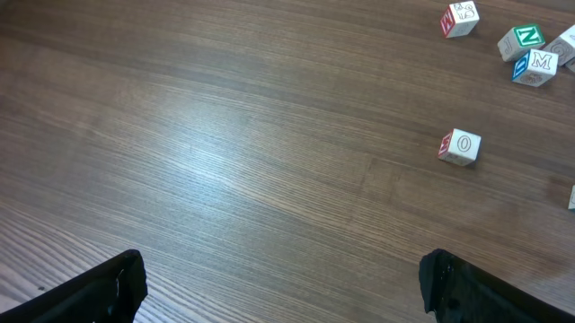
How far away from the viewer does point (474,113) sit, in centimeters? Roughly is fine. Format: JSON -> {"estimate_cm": 37}
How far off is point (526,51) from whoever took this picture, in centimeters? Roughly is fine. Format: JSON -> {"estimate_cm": 37}
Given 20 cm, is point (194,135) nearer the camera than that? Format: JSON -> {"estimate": false}
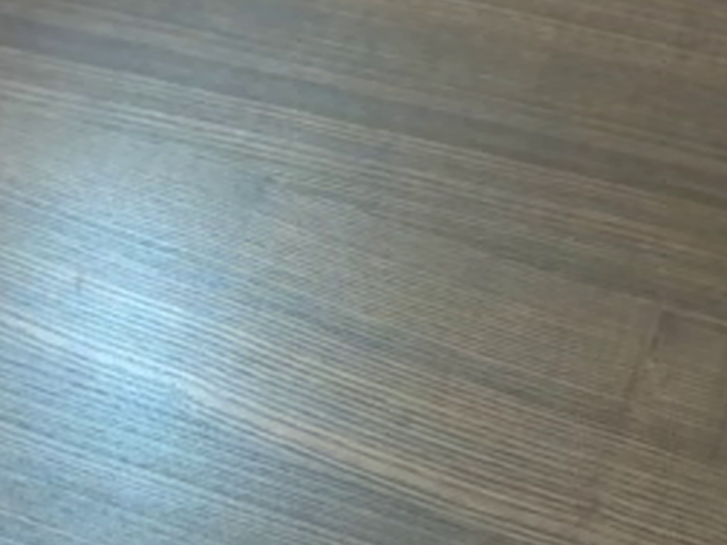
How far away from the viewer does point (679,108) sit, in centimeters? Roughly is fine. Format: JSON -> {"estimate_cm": 39}
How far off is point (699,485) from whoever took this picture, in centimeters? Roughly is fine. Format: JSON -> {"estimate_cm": 34}
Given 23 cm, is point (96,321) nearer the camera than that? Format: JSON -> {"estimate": false}
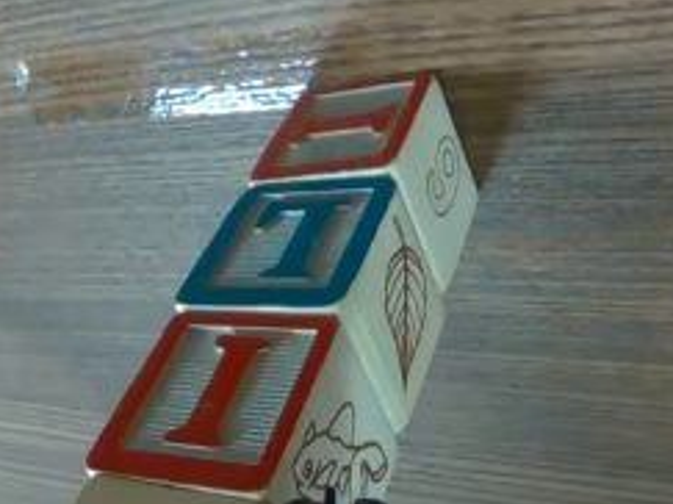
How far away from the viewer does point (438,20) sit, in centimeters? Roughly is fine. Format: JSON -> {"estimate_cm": 16}
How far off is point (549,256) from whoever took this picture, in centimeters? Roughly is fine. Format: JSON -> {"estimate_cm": 19}
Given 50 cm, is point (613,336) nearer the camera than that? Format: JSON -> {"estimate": true}
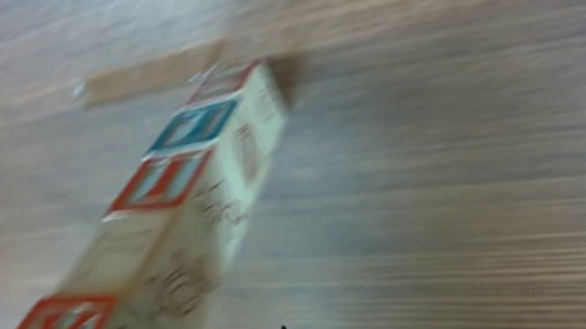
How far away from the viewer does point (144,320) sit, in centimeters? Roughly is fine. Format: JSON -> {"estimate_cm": 10}
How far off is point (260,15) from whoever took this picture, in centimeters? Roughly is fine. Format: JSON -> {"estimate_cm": 18}
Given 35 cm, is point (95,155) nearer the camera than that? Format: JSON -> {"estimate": true}
